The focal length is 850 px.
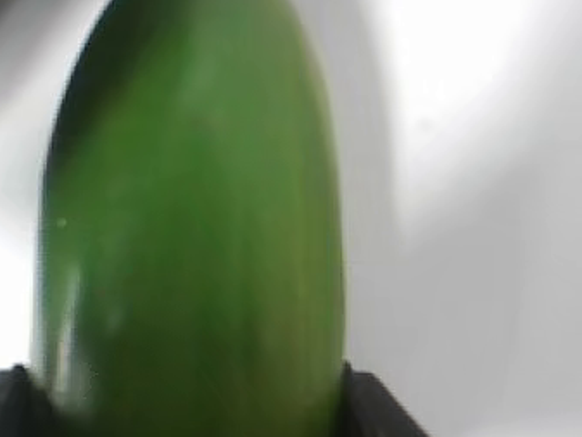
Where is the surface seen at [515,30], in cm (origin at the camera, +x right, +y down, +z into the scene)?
(3.1, -2.7, 12.6)

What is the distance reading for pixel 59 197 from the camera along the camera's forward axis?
0.327 feet

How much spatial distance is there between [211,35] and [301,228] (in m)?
0.025

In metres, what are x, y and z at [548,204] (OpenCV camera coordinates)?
(0.036, -0.002, 0.127)

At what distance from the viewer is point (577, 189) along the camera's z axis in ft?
0.412

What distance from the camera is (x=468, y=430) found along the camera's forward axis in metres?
0.133

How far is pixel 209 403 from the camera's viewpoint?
91 millimetres

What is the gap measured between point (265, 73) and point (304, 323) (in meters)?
0.030

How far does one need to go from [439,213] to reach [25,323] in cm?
7.7

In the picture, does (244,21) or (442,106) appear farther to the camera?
(442,106)

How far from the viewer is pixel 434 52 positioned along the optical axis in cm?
12.9

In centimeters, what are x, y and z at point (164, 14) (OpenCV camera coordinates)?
(-1.5, -2.5, 10.2)

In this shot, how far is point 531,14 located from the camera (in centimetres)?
12.5

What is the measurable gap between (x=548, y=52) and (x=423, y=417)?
2.23 inches

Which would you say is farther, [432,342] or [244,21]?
[432,342]

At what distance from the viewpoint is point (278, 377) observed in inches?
3.71

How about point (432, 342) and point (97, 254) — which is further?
point (432, 342)

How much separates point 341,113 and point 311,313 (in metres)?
0.045

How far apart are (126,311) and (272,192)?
2.1cm

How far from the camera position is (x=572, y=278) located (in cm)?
12.7

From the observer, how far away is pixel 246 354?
9.3cm
